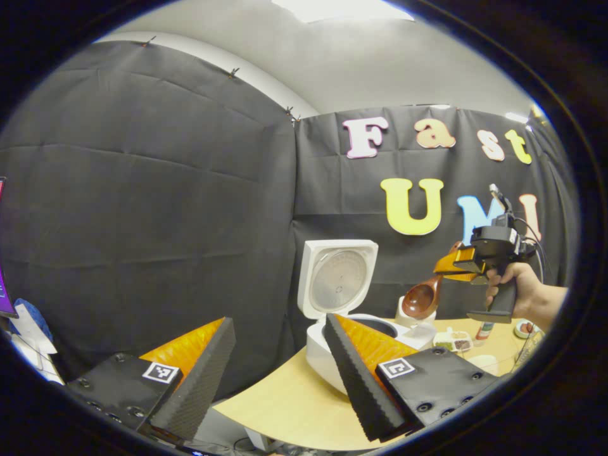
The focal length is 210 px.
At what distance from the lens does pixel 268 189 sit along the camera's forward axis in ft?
3.596

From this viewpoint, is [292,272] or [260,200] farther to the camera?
[292,272]

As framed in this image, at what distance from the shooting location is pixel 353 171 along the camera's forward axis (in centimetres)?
114.7

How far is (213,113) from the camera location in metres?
0.769

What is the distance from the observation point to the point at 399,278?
958 millimetres

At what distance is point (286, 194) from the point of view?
1.225 metres

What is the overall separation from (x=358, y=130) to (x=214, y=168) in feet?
3.131

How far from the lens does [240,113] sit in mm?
924

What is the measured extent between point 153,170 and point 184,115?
33.5 cm

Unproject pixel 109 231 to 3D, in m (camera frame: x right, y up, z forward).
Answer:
(-0.619, -0.011, 0.427)

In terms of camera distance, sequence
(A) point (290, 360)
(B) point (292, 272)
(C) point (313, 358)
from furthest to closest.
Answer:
(B) point (292, 272) > (A) point (290, 360) > (C) point (313, 358)

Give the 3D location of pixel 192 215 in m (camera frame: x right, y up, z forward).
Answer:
(-0.438, 0.060, 0.709)

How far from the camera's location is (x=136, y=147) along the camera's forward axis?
1.598 ft

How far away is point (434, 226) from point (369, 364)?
103.7 cm

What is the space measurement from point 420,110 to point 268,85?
6.812 feet

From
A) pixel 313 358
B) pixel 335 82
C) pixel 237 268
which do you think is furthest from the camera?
pixel 335 82

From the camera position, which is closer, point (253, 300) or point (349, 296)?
point (349, 296)

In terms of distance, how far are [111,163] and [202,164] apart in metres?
0.395

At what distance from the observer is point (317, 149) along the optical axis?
1276mm

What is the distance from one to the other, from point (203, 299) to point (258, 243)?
0.424 meters

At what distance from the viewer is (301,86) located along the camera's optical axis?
7.921ft

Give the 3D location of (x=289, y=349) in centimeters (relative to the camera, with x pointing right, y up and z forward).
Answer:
(-6.2, -90.2, 110.7)

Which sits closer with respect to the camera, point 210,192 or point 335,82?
point 210,192
